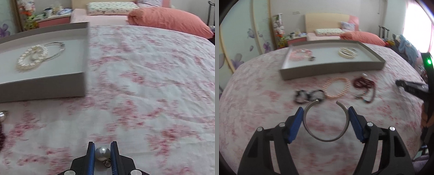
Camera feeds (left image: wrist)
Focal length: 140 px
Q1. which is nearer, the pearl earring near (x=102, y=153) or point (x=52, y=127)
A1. the pearl earring near (x=102, y=153)

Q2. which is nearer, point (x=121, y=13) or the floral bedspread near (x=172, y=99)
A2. the floral bedspread near (x=172, y=99)

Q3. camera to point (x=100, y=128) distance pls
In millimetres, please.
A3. roughly 140 millimetres

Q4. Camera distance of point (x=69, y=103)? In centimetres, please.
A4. roughly 16.4 centimetres

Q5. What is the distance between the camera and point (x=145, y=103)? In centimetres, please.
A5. roughly 16.7 centimetres

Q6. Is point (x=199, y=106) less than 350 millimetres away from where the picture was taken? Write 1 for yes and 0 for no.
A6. 1

